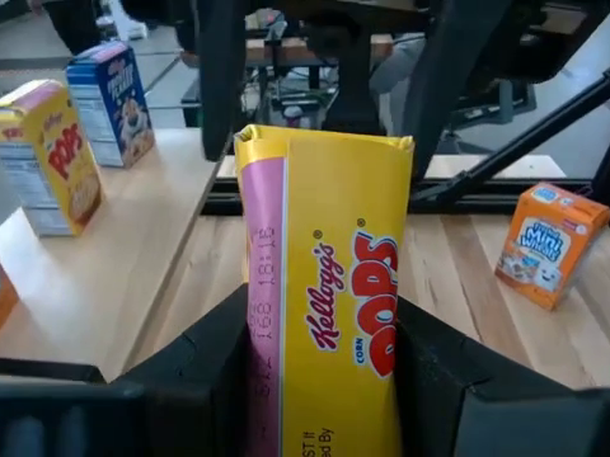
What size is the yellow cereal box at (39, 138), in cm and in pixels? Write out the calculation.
True size ≈ 13.0 cm
Endpoints: (14, 91), (85, 225)
Size in the image = √((85 - 14)² + (225 - 91)²) = 152 px
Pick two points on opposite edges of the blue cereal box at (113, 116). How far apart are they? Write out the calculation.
True size ≈ 12.8 cm
Endpoints: (95, 47), (127, 165)
Size in the image = √((127 - 95)² + (165 - 47)²) = 122 px
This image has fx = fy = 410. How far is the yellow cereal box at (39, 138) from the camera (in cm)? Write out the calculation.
Depth = focal length · true size / size in the image = 410 · 13.0 / 152 = 35.1 cm
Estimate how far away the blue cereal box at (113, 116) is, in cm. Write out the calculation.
Depth = focal length · true size / size in the image = 410 · 12.8 / 122 = 43.0 cm
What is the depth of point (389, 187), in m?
0.079
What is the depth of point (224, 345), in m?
0.070
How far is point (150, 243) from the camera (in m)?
0.374
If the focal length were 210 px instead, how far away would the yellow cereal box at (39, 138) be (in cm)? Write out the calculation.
Depth = focal length · true size / size in the image = 210 · 13.0 / 152 = 18.0 cm
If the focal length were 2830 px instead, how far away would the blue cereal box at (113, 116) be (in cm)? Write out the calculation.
Depth = focal length · true size / size in the image = 2830 · 12.8 / 122 = 296.9 cm
